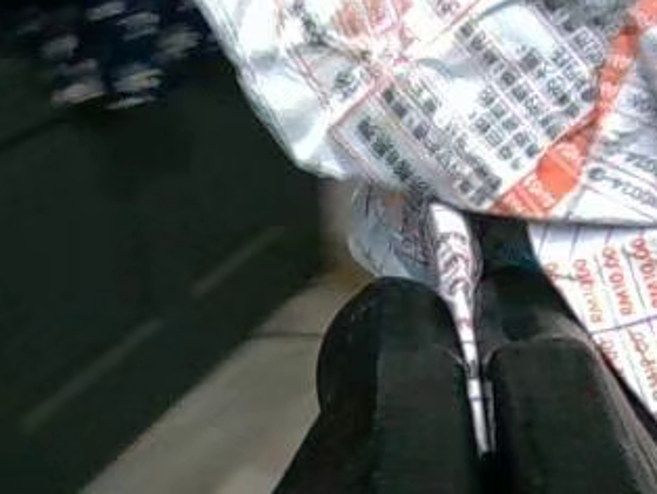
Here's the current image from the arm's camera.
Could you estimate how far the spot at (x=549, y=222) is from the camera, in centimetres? 10.1 centimetres
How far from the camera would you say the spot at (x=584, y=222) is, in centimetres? 10.2 centimetres
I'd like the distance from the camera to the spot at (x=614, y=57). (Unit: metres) 0.103 metres
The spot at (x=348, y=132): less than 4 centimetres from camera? no
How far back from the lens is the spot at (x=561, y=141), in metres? 0.103 metres
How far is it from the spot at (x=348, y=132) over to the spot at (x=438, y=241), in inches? 0.9 inches
